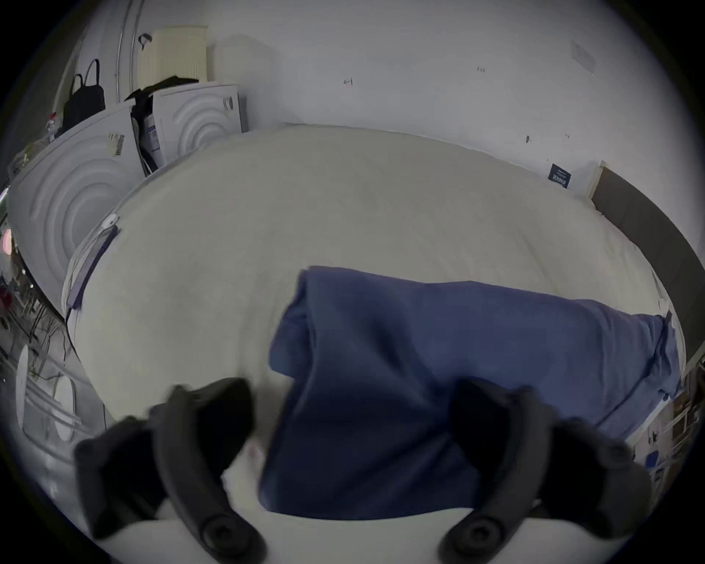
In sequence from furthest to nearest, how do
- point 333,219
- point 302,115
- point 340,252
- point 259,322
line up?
point 302,115 → point 333,219 → point 340,252 → point 259,322

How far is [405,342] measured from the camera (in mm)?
97

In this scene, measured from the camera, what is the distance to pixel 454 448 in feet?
0.226

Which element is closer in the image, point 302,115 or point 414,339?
point 414,339

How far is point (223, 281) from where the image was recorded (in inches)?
5.47

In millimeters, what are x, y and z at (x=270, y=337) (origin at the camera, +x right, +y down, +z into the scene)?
(-48, 32, 113)

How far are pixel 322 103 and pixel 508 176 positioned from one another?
969 mm

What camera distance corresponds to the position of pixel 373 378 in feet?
0.278

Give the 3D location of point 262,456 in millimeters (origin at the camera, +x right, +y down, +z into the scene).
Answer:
(-42, 82, 70)

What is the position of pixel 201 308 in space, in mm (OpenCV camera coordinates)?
(-108, 19, 122)

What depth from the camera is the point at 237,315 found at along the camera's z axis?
0.399 feet

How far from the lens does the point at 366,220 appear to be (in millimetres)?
194

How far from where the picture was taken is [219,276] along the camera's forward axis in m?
0.142

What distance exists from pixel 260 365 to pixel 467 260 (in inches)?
6.90

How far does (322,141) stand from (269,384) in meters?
0.550

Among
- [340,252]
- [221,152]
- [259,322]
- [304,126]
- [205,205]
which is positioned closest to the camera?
[259,322]

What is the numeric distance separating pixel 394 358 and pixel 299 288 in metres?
0.076

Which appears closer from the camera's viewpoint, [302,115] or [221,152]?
[221,152]

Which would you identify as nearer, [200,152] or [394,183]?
[394,183]

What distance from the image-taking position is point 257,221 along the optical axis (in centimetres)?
19.1

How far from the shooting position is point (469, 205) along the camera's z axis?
0.241 meters

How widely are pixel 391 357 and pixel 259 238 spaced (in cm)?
15.0

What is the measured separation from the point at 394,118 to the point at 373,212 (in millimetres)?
997
